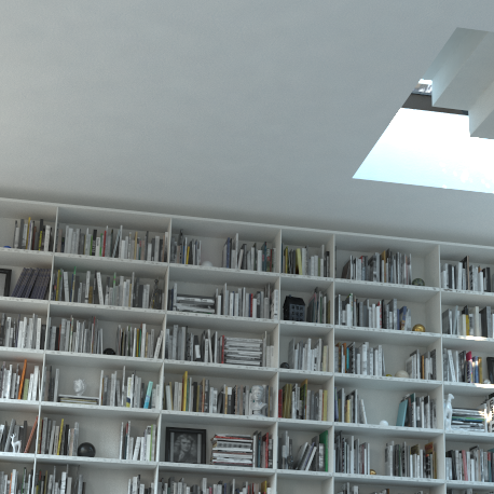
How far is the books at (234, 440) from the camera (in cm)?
696.9
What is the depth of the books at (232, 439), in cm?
697.7
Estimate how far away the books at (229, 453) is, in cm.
694.4
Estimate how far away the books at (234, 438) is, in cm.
697.3
